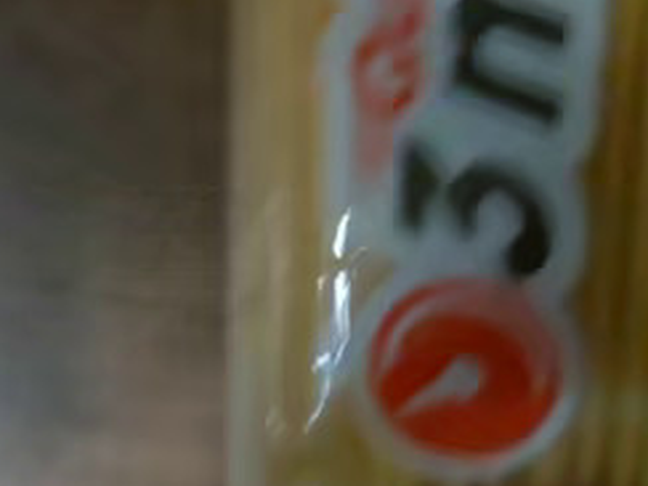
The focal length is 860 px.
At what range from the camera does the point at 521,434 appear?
75 mm

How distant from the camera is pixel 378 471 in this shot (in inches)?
3.16

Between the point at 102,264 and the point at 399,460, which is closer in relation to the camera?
the point at 399,460

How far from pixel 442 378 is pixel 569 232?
0.69 inches

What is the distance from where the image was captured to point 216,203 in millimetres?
115

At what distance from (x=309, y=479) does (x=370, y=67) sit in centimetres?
3.9

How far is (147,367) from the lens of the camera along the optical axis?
0.121 meters

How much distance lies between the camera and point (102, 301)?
4.79 inches

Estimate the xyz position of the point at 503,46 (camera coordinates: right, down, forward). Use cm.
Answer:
(1.5, -1.6, 7.1)

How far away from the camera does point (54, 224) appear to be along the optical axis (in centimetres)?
12.2

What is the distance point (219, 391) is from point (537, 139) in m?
0.064

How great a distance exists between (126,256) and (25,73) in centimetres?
2.6

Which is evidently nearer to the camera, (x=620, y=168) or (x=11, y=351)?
(x=620, y=168)

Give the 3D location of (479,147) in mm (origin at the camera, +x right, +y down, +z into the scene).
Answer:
(13, -8, 73)

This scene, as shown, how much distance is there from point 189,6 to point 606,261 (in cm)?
6.5

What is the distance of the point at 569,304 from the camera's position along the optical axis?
2.84 inches

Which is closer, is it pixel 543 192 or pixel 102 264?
pixel 543 192

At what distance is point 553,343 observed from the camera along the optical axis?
7.3 cm

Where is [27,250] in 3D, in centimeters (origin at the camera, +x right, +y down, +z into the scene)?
(-3.9, 0.1, 12.4)

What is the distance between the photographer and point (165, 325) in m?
0.119
